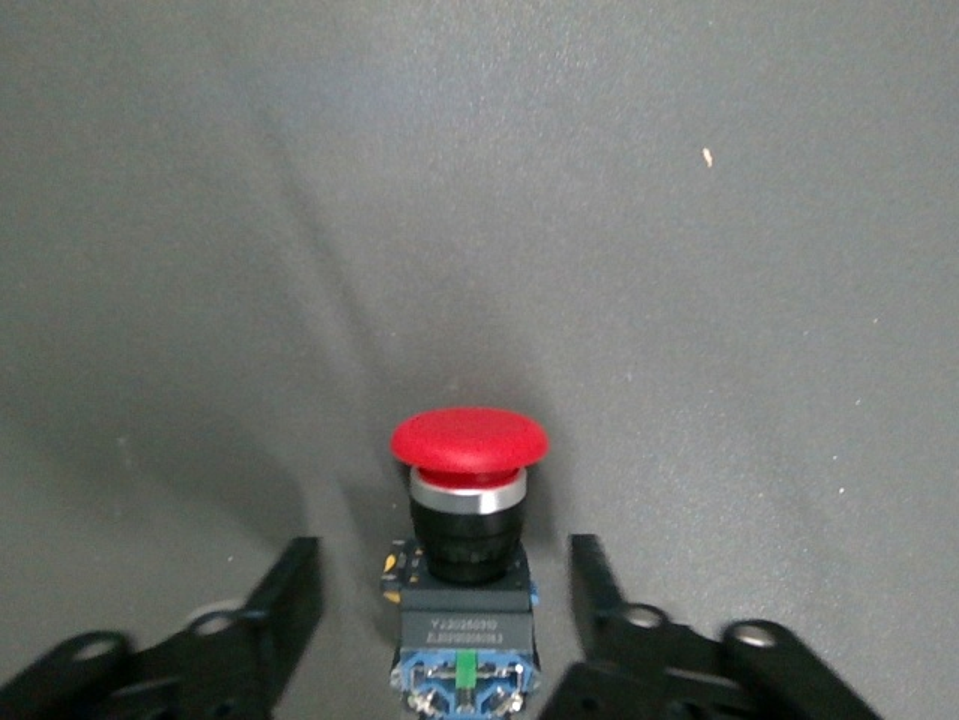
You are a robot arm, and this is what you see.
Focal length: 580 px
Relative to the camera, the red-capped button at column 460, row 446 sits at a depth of 135 millimeters.
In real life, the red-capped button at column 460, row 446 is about 37 millimeters long.
